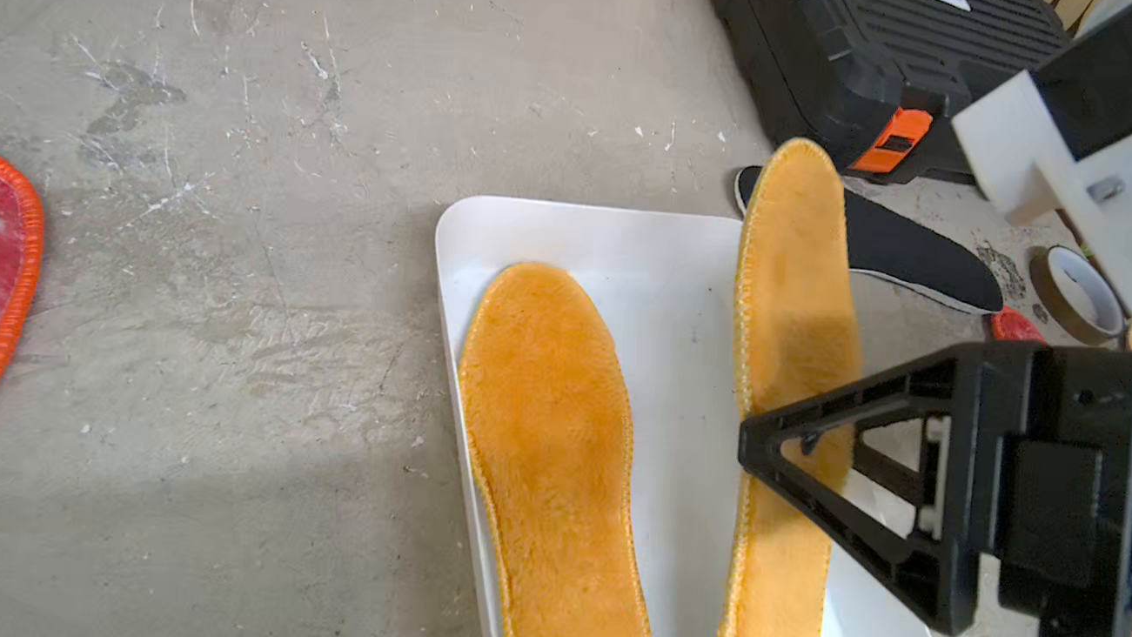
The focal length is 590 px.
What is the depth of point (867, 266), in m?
0.410
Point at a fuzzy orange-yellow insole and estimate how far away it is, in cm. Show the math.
Position in the image: (544, 395)
Edges: (501, 594), (637, 575)
Size in pixels = √((637 - 501)² + (594 - 575)²) = 137 px
True size ≈ 5.5 cm
Depth = focal length × true size / size in pixels = 590 × 5.5 / 137 = 23.7 cm
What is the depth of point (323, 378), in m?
0.238
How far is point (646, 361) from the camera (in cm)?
29.8
